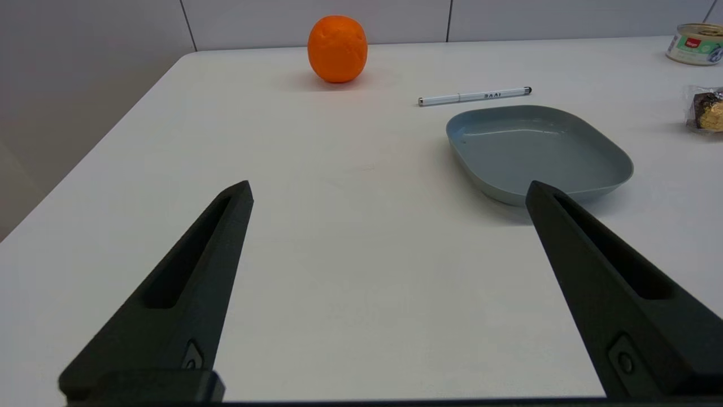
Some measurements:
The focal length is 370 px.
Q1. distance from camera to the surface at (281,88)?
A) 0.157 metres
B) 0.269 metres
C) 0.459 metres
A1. C)

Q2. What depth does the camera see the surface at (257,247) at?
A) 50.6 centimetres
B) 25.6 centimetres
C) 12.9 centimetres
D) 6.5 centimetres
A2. B)

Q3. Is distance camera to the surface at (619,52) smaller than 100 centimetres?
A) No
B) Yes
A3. B)

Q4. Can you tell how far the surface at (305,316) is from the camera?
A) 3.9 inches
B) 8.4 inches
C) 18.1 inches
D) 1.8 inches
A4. B)

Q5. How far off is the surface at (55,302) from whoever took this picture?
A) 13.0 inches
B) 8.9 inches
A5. B)

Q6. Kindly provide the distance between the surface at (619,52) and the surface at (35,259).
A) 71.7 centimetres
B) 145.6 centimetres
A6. A)

